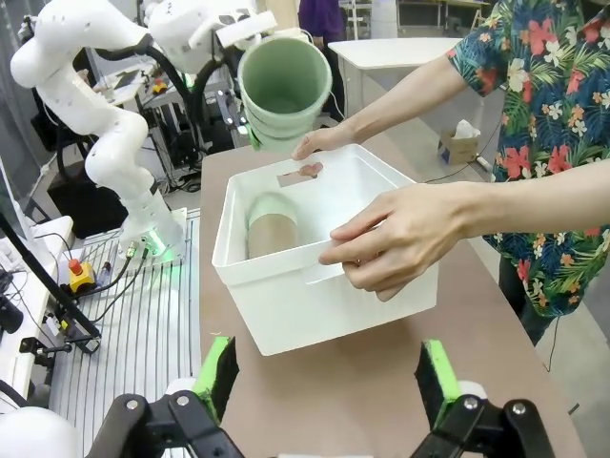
**Question:** If you stretched a string from the basket at column 315, row 305 straight to the spot at column 561, row 30, how long would it be in centimeters? Round it. Number only.
**Answer:** 56

**Question:** What is the depth value of the basket at column 315, row 305 in centimeters? Round it. Number only.
**Answer:** 43

**Question:** Distance to the spot at column 498, row 397 exceeds distance to the spot at column 297, row 265 by how much in centimeters? Round it. Number only.
**Answer:** 7

**Question:** Which is closer: the spot at column 80, row 302, the spot at column 237, row 420?
**Answer:** spot at column 237, row 420

**Question:** The spot at column 561, row 30 or the spot at column 217, row 188, which one's closer?
**Answer:** spot at column 561, row 30

**Question:** the depth at the spot at column 324, row 322 in centimeters? Round it. Number only.
**Answer:** 45

